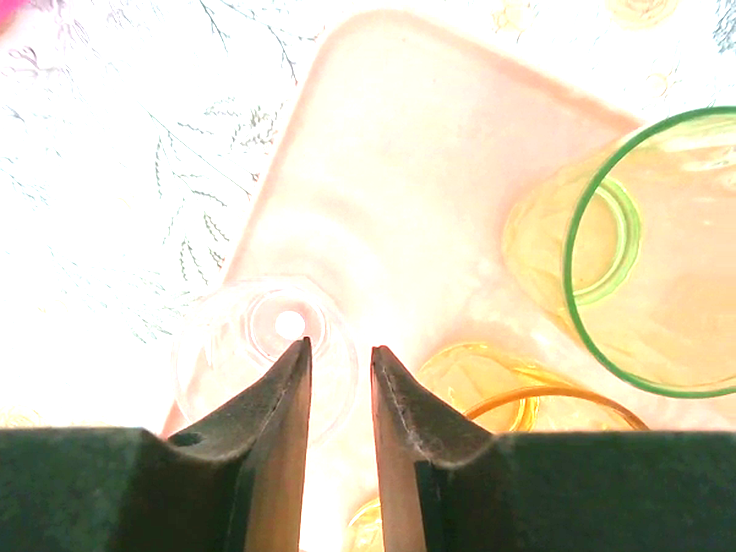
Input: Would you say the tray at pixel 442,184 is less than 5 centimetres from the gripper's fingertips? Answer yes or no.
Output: No
